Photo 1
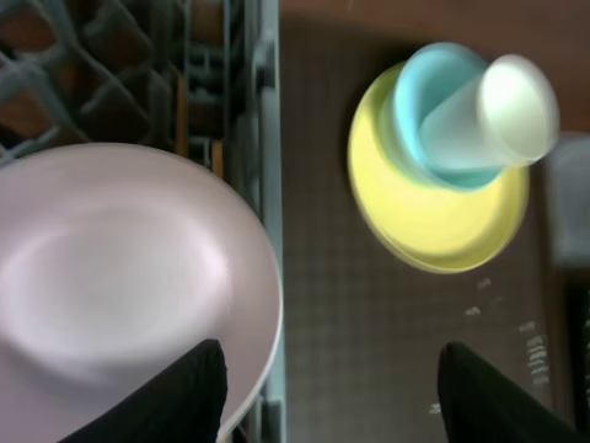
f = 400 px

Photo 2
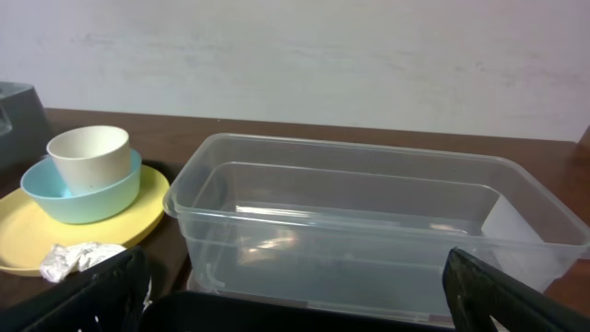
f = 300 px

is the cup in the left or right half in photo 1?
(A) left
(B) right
B
